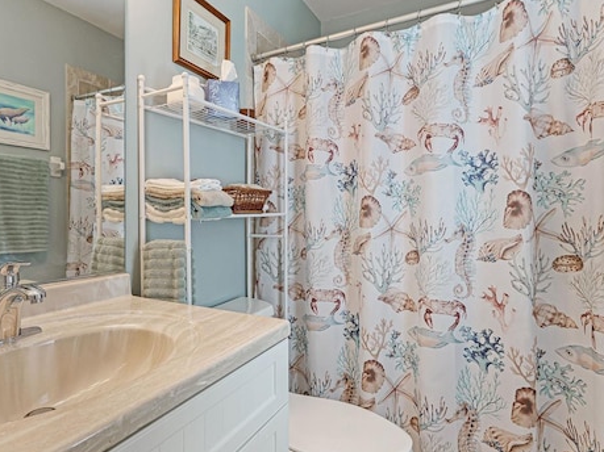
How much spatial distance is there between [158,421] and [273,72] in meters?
1.56

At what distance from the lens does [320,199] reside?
5.58 feet

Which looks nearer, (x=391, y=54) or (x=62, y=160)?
(x=62, y=160)

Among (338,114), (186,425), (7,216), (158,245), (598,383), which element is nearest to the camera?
(186,425)

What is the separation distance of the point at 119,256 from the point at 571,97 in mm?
1553

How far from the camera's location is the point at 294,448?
120 cm

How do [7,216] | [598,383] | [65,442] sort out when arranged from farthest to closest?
[598,383] > [7,216] > [65,442]

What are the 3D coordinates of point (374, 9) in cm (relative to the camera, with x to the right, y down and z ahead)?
(42, -131, 239)

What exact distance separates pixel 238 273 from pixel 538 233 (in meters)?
1.14

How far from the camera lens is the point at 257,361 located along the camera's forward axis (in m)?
0.78

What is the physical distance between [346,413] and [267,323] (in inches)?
29.3

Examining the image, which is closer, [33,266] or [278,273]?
[33,266]

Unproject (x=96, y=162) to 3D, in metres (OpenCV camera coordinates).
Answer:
(-0.58, -0.18, 1.03)

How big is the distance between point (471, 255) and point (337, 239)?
1.65 feet

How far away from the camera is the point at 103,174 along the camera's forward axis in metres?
1.05

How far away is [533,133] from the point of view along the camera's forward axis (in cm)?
145

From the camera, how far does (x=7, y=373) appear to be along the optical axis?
66 centimetres

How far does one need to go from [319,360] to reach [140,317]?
1013 millimetres

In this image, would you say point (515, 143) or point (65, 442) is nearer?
point (65, 442)

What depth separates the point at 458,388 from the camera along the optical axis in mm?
1527

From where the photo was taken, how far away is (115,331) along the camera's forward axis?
835 millimetres

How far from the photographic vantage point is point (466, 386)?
1.51m

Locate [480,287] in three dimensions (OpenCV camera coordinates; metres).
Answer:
(0.63, 0.22, 1.49)
